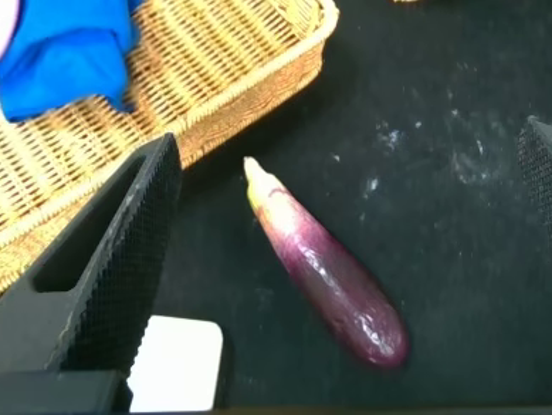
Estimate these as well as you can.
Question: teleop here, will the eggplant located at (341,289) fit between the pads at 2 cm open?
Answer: nope

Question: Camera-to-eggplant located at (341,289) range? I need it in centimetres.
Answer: About 29.4 cm from the camera.

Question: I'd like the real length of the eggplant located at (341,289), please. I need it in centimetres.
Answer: Best guess, 17.2 cm.

